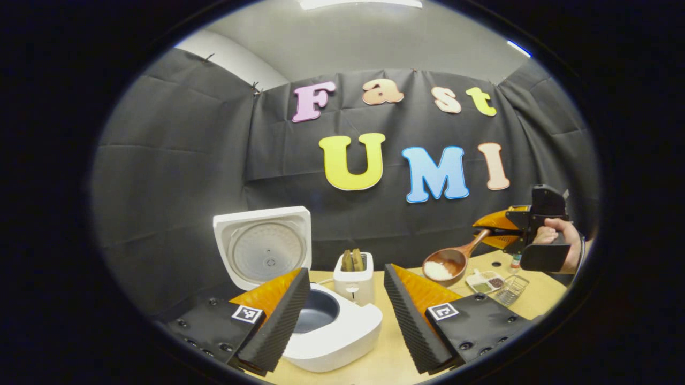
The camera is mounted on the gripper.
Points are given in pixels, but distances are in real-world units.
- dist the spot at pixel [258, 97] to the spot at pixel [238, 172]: 70 cm
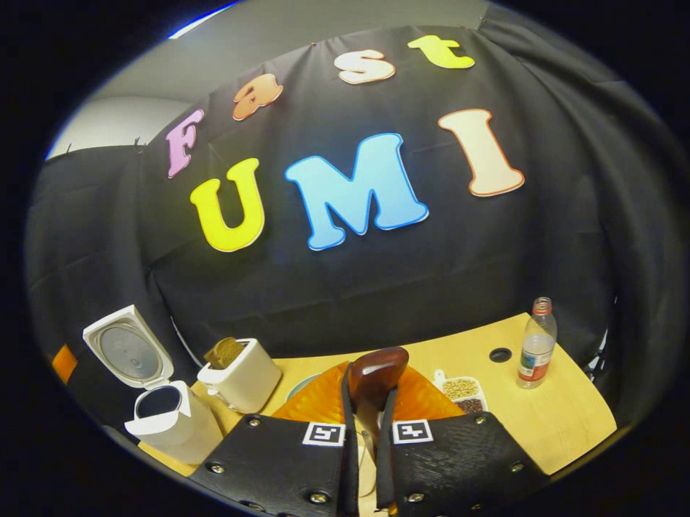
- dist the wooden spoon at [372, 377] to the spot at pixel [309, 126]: 74 cm
